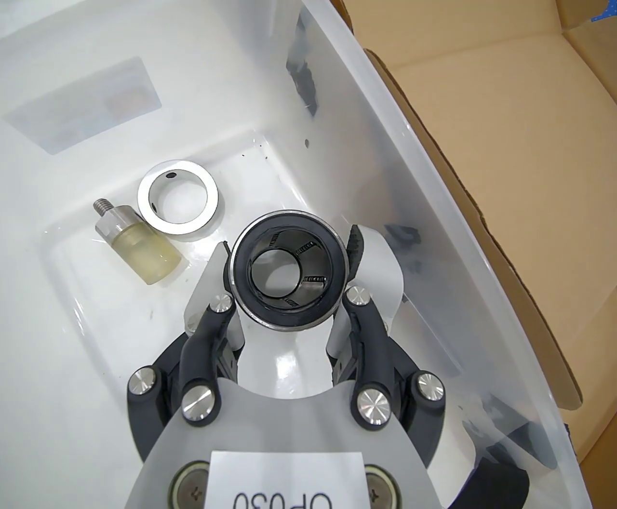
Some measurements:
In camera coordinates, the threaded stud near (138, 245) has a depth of 0.137 m.
